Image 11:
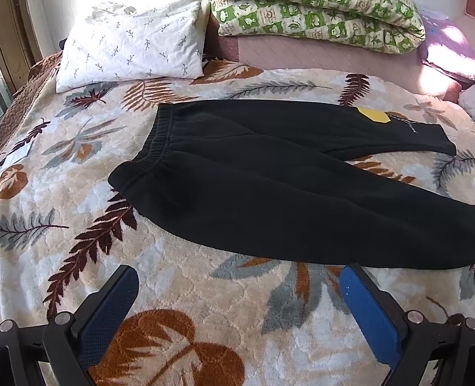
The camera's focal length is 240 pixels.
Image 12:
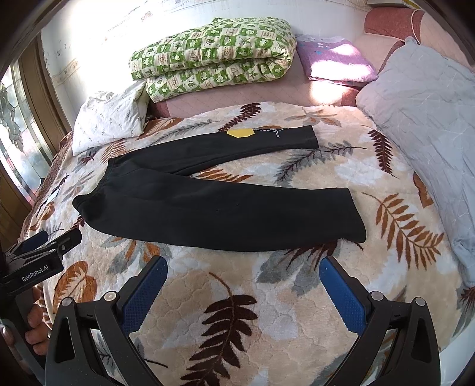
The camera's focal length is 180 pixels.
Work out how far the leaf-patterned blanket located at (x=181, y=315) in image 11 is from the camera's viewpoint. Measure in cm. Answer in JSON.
{"result_cm": 17.8}
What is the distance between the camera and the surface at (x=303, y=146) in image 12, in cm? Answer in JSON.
{"result_cm": 35.4}
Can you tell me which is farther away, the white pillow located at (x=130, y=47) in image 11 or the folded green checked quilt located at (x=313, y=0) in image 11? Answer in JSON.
{"result": "white pillow"}
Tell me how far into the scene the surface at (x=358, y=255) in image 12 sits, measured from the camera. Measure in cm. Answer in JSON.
{"result_cm": 19.5}
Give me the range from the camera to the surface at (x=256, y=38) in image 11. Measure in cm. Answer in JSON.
{"result_cm": 49.1}
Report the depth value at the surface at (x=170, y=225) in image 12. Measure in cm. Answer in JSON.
{"result_cm": 25.7}
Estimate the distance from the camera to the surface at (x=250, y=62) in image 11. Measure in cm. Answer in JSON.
{"result_cm": 53.6}
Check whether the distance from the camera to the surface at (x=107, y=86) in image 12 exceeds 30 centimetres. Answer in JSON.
{"result": true}
